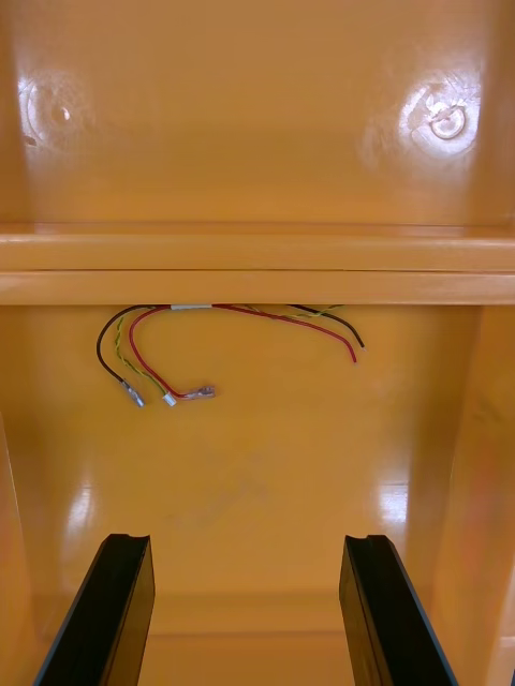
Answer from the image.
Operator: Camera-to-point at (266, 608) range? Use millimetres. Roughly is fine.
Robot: About 321 mm
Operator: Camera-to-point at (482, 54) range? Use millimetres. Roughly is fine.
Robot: About 223 mm
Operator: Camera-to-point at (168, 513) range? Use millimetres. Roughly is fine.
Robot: About 294 mm
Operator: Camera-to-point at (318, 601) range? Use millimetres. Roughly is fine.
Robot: About 322 mm
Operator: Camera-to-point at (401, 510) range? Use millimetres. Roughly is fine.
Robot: About 304 mm
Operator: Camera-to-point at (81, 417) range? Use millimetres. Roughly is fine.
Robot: About 270 mm
